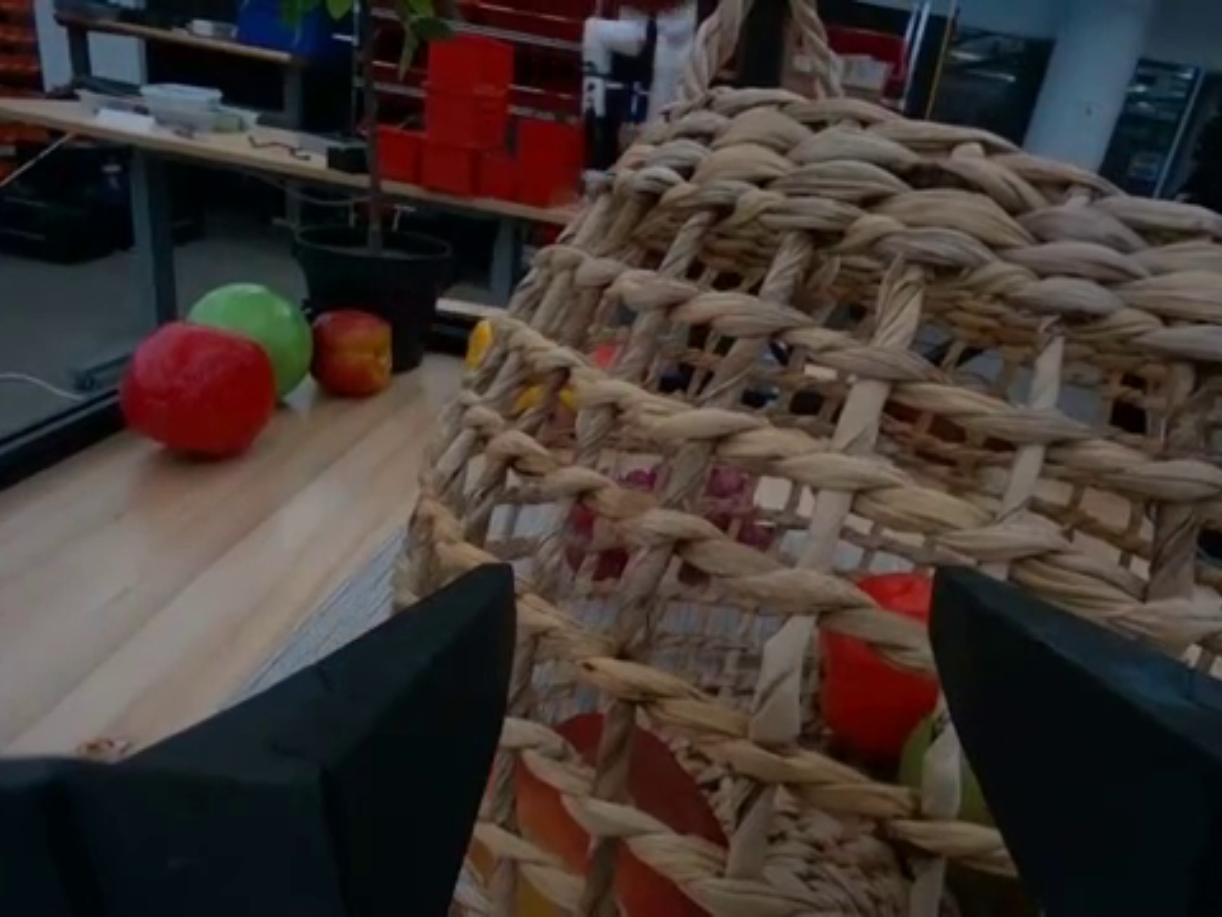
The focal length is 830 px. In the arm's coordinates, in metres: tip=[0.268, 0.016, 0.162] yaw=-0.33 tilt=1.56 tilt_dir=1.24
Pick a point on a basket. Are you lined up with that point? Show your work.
Basket: at (851, 220)
Spot straight below the gripper: (675, 888)
Gap right in the image: about 0.019 m
Gap up in the image: about 0.074 m
Image right, in the arm's axes = (cos(yaw), sin(yaw)) = (cos(-0.33), sin(-0.33)) = (0.946, -0.324)
Image up, in the arm's axes = (-sin(yaw), cos(yaw)) = (0.324, 0.946)
Move = gap right * image right + gap up * image up = 0.019 * (0.946, -0.324) + 0.074 * (0.324, 0.946) = (0.042, 0.064) m
Target = tip + move = (0.268, 0.016) + (0.042, 0.064) = (0.310, 0.080) m
Length of the move = sqrt(0.042^2 + 0.064^2) = 0.077 m
Lined up (within 0.02 m)? 0.077 >= 0.02, so no
